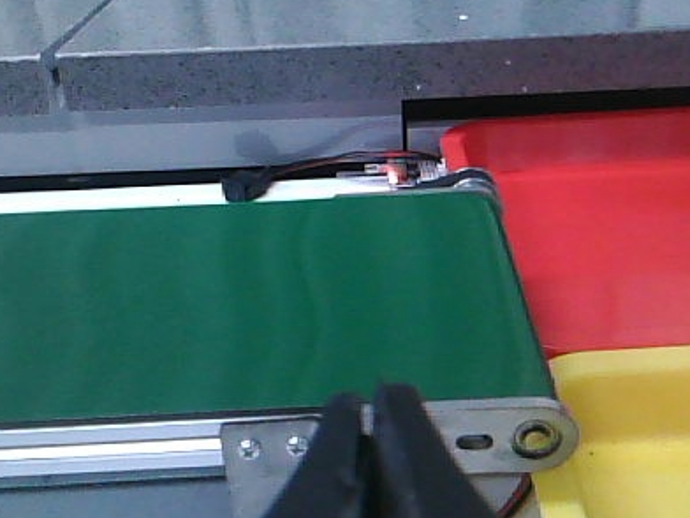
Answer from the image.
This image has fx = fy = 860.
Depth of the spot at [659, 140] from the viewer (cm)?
~57.2 centimetres
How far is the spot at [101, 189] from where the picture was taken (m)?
~0.604 metres
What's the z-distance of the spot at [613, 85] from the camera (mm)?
~545 millimetres
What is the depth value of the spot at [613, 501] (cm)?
~33.1 centimetres
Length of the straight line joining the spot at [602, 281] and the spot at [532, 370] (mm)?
~190 millimetres
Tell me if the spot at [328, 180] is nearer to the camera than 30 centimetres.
no
